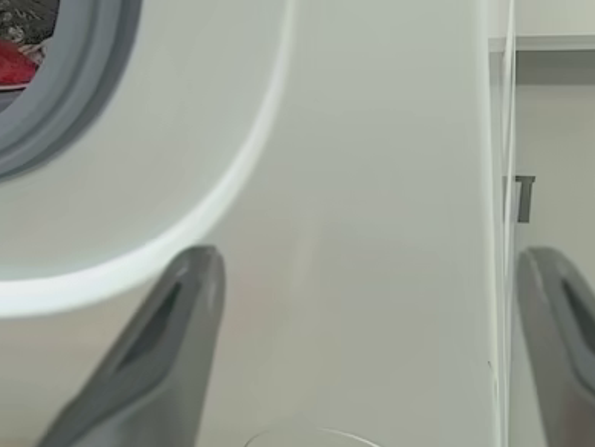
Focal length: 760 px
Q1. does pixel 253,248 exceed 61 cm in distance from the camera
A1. no

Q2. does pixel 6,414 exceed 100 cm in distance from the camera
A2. no

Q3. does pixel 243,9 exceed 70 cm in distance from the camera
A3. no

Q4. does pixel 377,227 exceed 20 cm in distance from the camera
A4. yes

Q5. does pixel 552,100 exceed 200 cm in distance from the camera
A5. no

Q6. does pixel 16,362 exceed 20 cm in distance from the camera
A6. yes

